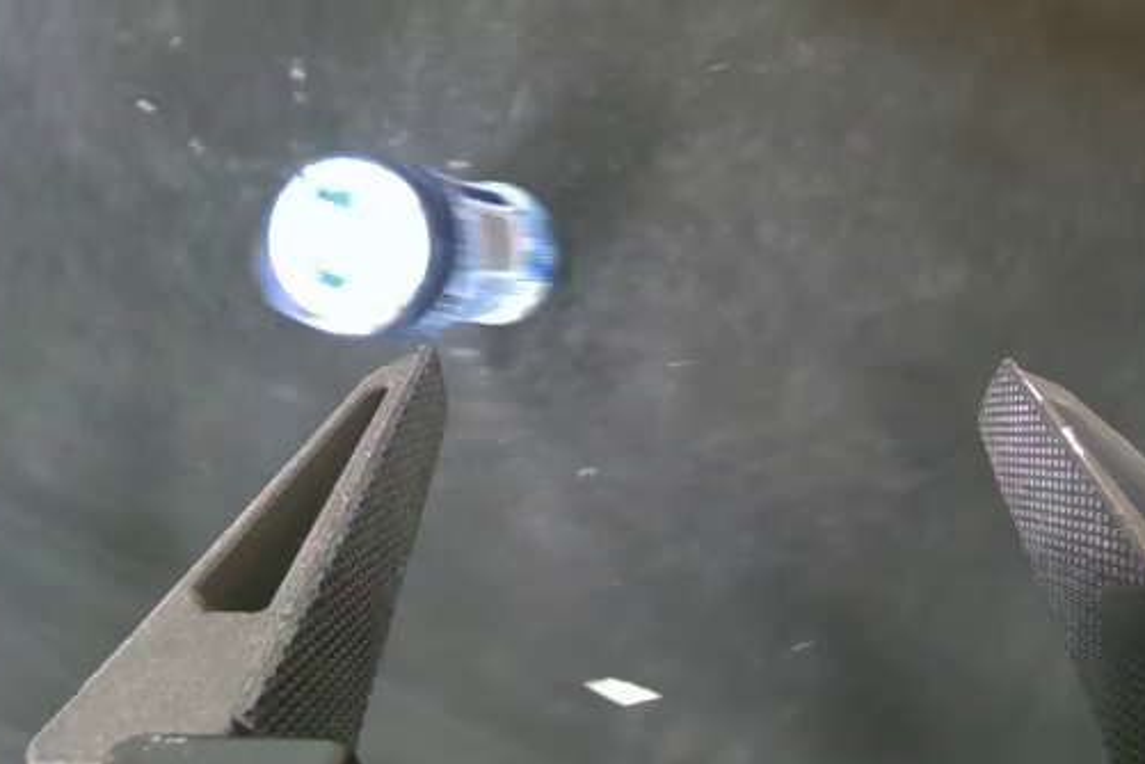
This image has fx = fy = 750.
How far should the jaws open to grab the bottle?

4.5 centimeters.

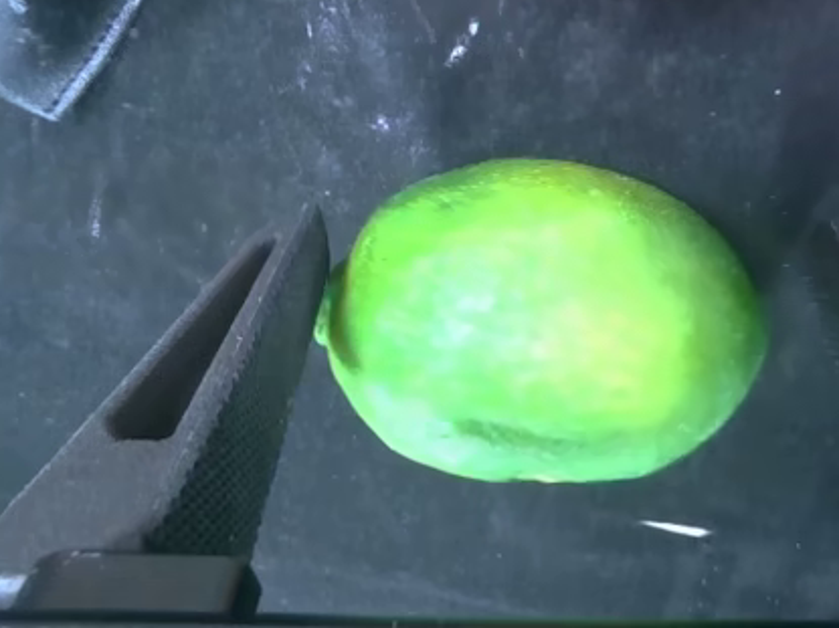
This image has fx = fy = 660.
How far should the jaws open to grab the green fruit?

5.8 centimeters.

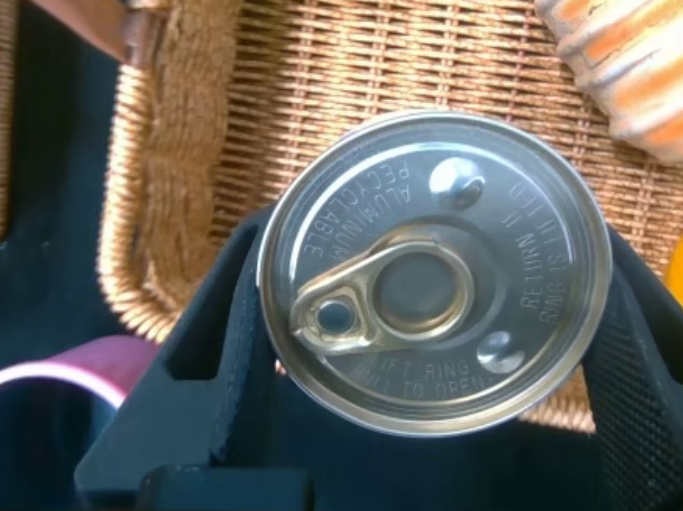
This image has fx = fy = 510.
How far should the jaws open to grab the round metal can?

6.8 centimeters.

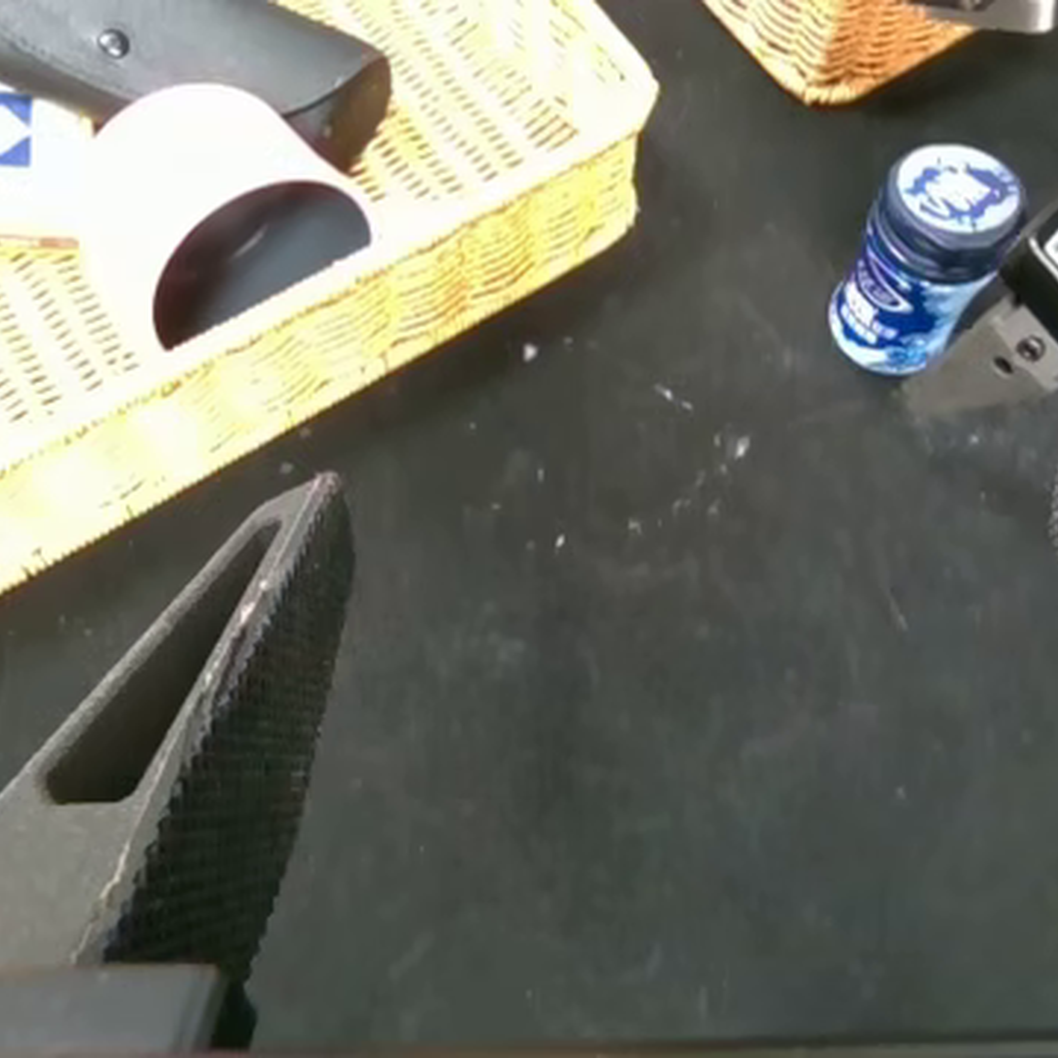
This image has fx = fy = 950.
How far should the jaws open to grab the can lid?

4.5 centimeters.

